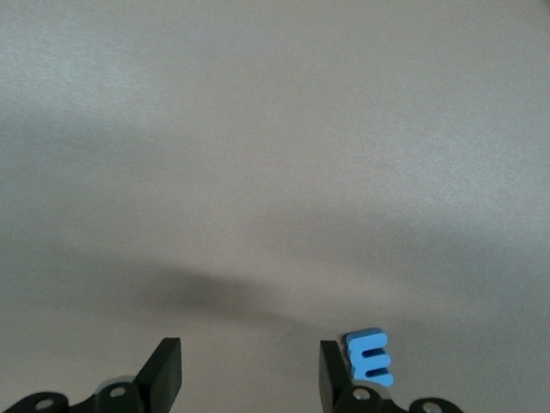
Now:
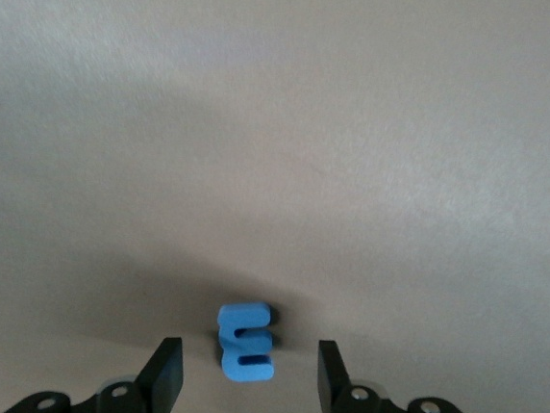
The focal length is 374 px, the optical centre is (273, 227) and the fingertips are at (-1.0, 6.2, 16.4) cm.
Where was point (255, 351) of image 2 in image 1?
[378, 366]
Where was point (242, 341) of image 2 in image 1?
[368, 359]
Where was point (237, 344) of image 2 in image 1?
[364, 361]
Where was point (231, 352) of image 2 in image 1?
[360, 368]
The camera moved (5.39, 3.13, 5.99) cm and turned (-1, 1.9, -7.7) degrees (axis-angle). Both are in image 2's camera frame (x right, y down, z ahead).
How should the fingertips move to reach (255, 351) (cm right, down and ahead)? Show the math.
Same point in image 1: (378, 366)
Lens distortion: small
Corrected for the turn = (378, 366) rotated by (1, -1.9, 7.7) degrees = (345, 369)
Parallax in x = 345 - 255 = 90 px
Pixels from centre = 345 - 273 = 72 px
Depth = (focal length * move right - pixels from centre * move ahead) / parallax = (374 * 5.39 - 72 * 5.99) / 90 = (2015.86 - 431.28) / 90 = 1584.58 / 90 = 17.6 cm
Right of the camera = (x - centre x) * depth / focal length = (255 - 273) * 17.6 / 374 = -0.8 cm
Down from the camera = (y - centre y) * depth / focal length = (351 - 227) * 17.6 / 374 = 5.8 cm
From the fingertips = (right, down, depth) - fingertips = (-0.8, 5.8, 17.6) - (-1.0, 6.2, 16.4) = (0.2, -0.4, 1.2) cm
If I closed now, would that point be between the fingertips? maybe
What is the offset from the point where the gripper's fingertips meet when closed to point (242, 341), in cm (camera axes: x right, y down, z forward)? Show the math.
Same point in image 1: (368, 359)
Lens distortion: small
Corrected for the turn = (368, 359) rotated by (1, -1.9, 7.7) degrees = (337, 361)
Parallax in x = 337 - 242 = 95 px
Pixels from centre = 337 - 273 = 64 px
Depth = (focal length * move right - pixels from centre * move ahead) / parallax = (374 * 5.39 - 64 * 5.99) / 95 = (2015.86 - 383.36) / 95 = 1632.5 / 95 = 17.2 cm
Right of the camera = (x - centre x) * depth / focal length = (242 - 273) * 17.2 / 374 = -1.4 cm
Down from the camera = (y - centre y) * depth / focal length = (341 - 227) * 17.2 / 374 = 5.2 cm
From the fingertips = (right, down, depth) - fingertips = (-1.4, 5.2, 17.2) - (-1.0, 6.2, 16.4) = (-0.4, -1.0, 0.8) cm
If I closed now, would that point be between the fingertips? maybe
